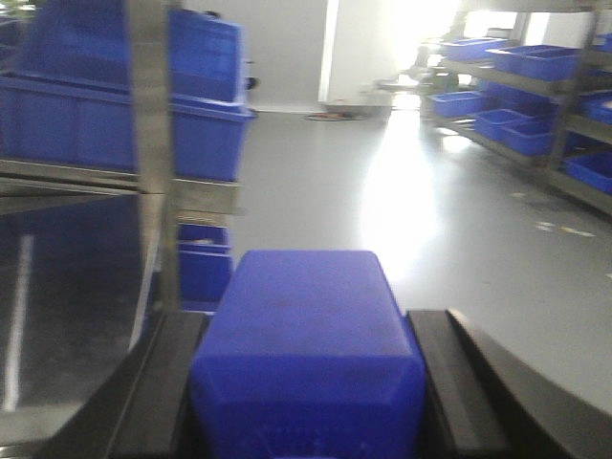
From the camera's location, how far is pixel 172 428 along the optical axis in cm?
7.5

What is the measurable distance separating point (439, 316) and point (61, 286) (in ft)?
1.815

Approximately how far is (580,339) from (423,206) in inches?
47.05

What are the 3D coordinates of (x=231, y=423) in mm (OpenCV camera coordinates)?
(-13, 35, 80)

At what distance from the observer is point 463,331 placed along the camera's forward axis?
0.319ft

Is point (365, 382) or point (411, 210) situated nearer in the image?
point (365, 382)

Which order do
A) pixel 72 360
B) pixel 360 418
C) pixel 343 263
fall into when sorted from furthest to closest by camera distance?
pixel 72 360 > pixel 343 263 > pixel 360 418

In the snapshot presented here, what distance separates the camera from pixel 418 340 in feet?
0.304

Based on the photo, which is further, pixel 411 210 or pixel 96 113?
pixel 411 210

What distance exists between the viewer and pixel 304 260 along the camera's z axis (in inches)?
4.64

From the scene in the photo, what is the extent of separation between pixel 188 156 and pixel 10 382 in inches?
23.58

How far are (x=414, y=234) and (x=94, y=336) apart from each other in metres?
2.049

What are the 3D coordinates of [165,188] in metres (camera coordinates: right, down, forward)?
(-0.265, -0.043, 0.892)

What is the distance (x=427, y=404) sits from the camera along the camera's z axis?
8.3cm

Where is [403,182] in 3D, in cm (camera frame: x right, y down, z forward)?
(62.4, -19.3, 306.8)

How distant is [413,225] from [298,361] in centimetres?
247.3

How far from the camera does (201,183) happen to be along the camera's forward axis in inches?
37.68

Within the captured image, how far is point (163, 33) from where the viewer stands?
75.8 centimetres

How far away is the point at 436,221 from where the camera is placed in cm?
254.0

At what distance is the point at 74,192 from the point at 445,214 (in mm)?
2098

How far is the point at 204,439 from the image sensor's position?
0.083m

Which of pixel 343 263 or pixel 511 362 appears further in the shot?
pixel 343 263

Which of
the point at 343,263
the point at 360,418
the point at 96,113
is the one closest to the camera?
the point at 360,418
